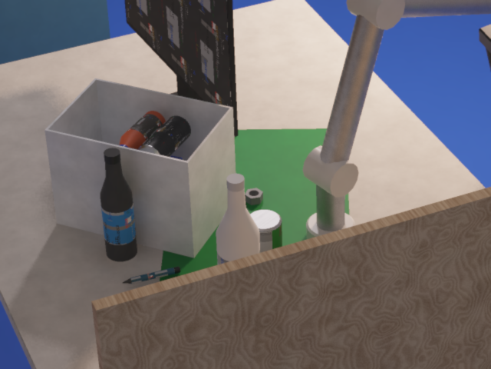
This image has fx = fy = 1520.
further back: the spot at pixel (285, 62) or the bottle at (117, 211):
The spot at pixel (285, 62)
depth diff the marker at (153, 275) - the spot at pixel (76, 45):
-1.51m
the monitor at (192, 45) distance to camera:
3.07m
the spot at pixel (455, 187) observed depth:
3.05m
